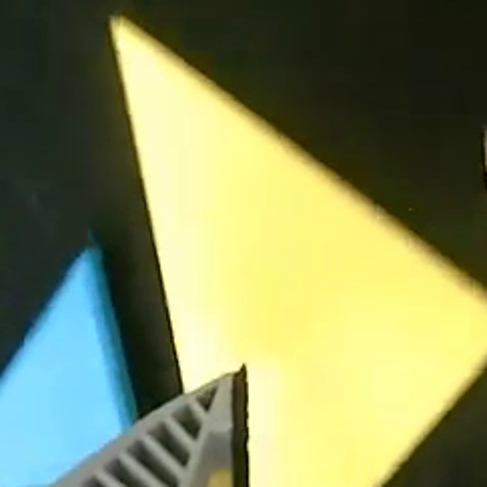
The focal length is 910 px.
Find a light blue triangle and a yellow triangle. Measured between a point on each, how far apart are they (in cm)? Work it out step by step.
Light blue triangle: pixel (43, 397), depth ≈ 13.9 cm
Yellow triangle: pixel (275, 315), depth ≈ 13.6 cm
Difference across the image ≈ 3.7 cm
Depth difference = 13.9 - 13.6 = 0.3 cm
Distance = √(difference across the image² + depth difference²) = √(3.7² + 0.3²) = 3.7 cm
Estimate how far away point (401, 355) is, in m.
0.138
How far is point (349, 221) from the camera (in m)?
0.133
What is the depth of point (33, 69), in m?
0.126
